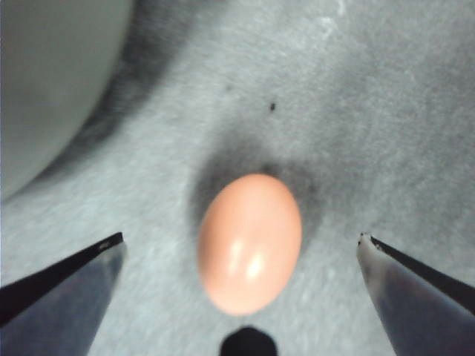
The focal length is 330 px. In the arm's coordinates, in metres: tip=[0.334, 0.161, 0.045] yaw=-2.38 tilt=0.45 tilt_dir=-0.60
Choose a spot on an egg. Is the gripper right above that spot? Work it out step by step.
Egg: pixel (249, 242)
Spot straight below the gripper: (243, 241)
Offset right in the picture ≈ 0.004 m
Offset up in the picture ≈ -0.001 m
Picture right, in the arm's axes = (cos(yaw), sin(yaw)) = (cos(-2.38), sin(-2.38)) = (-0.724, -0.690)
Picture up, in the arm's axes = (-sin(yaw), cos(yaw)) = (0.690, -0.724)
Move = offset right * picture right + offset up * picture up = 0.004 * (-0.724, -0.690) + (-0.001) * (0.690, -0.724) = (-0.004, -0.002) m
New position = tip + move = (0.334, 0.161) + (-0.004, -0.002) = (0.330, 0.159) m
Length of the move = sqrt((-0.004)^2 + (-0.002)^2) = 0.004 m
Lined up (within 0.02 m)? 0.004 < 0.02, so yes
